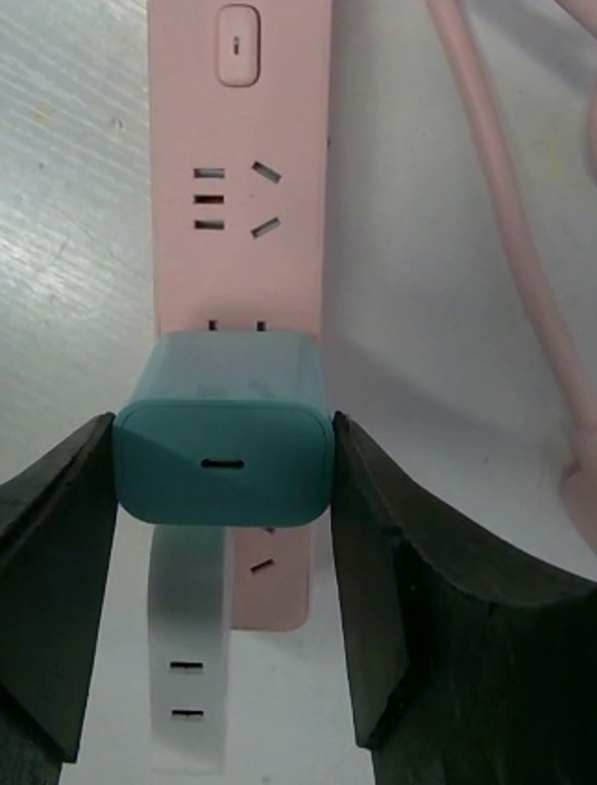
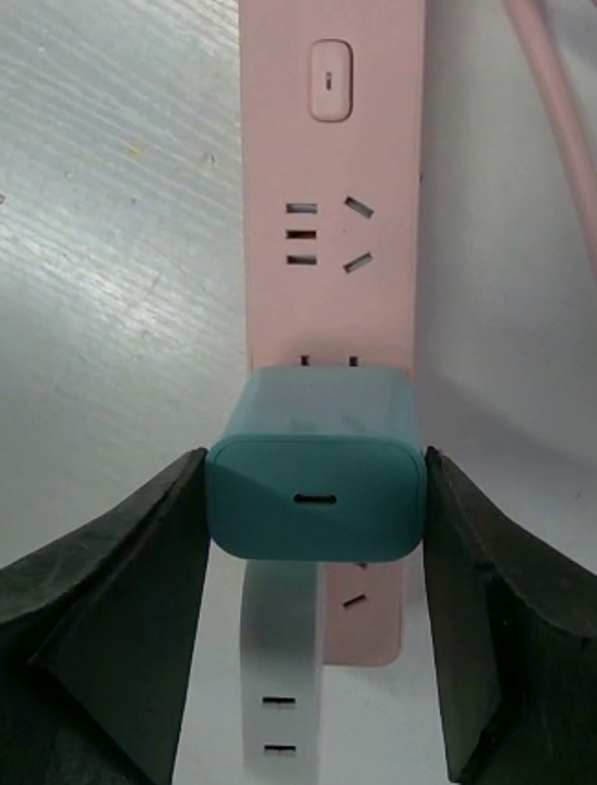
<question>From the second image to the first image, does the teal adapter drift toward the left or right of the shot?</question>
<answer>left</answer>
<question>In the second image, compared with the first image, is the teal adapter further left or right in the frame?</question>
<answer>right</answer>
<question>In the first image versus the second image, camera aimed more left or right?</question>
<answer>right</answer>
